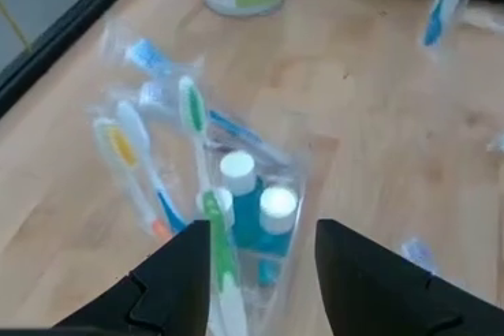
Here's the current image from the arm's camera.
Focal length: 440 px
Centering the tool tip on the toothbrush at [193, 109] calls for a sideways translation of 25 mm left.
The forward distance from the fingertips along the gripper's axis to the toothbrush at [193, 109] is 147 mm.
